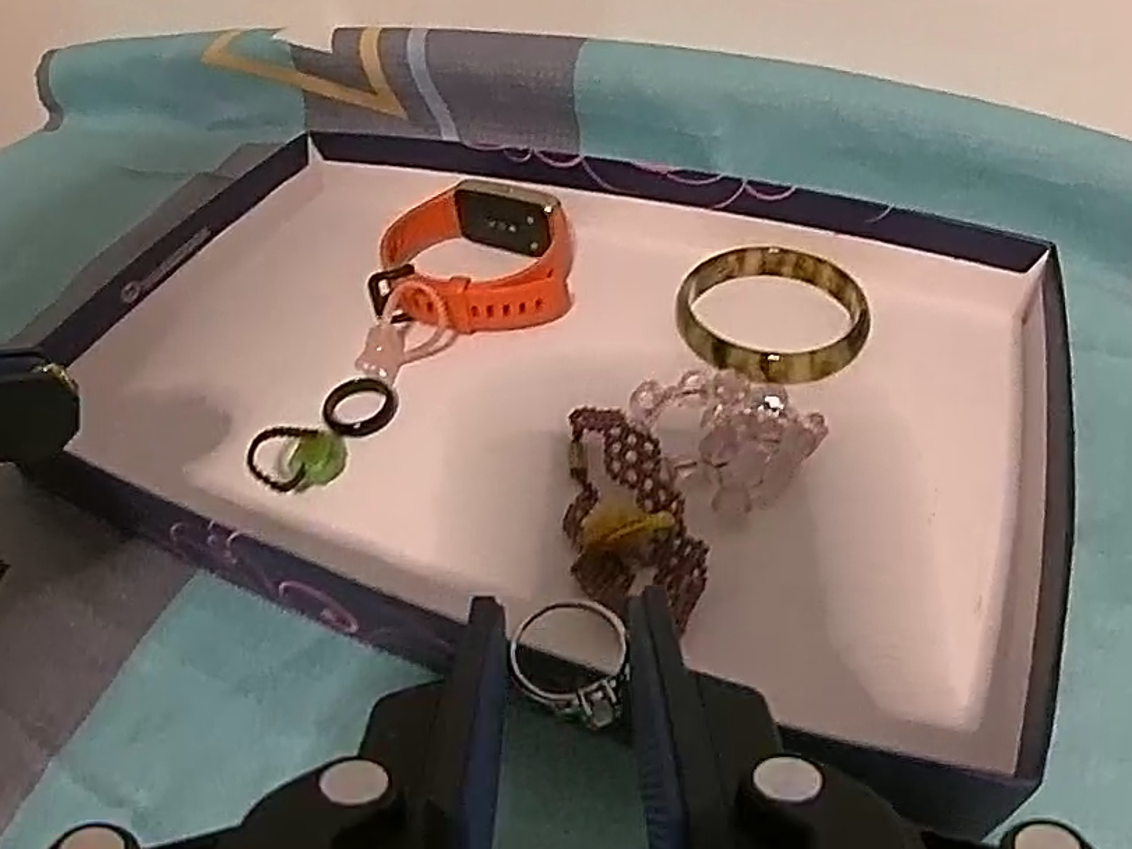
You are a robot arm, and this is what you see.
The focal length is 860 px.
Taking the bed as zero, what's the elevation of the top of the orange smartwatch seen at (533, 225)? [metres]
0.023 m
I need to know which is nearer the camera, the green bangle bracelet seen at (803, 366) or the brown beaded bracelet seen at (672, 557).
the brown beaded bracelet
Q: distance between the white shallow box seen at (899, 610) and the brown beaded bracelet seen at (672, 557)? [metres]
0.057 m
